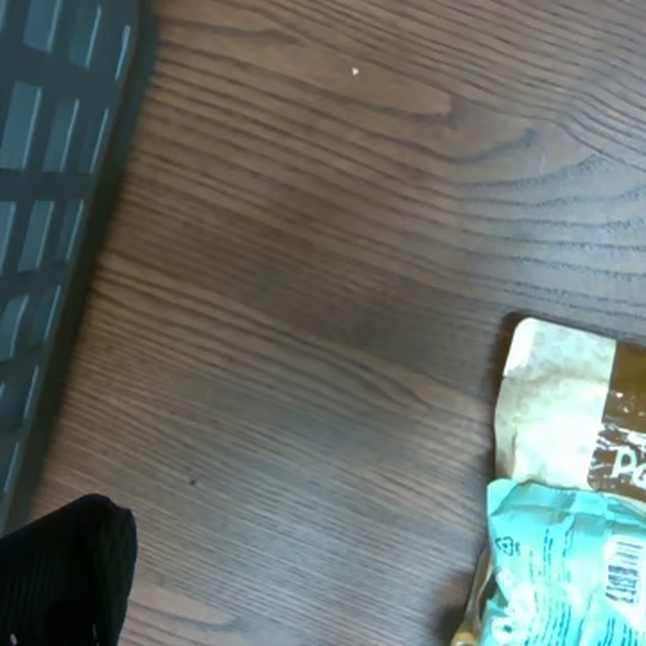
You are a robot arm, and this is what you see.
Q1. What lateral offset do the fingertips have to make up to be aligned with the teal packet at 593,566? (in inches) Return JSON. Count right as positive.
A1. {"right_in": 3.0}

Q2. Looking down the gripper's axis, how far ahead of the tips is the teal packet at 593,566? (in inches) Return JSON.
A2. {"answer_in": 3.8}

